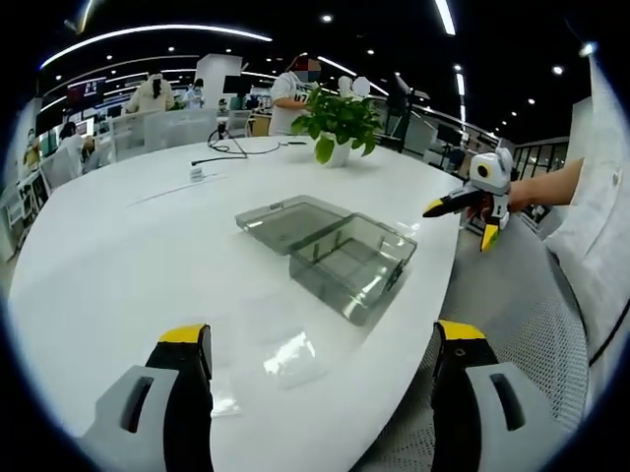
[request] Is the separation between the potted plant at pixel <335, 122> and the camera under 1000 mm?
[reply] yep
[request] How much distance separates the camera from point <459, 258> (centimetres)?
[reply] Estimated at 36.3 cm.
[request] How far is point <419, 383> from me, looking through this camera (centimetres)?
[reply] Approximately 16.2 cm.
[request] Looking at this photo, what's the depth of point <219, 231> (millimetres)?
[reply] About 315 mm.
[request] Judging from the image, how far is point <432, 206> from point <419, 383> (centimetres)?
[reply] 30.7 cm
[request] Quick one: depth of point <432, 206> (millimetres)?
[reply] Around 353 mm.
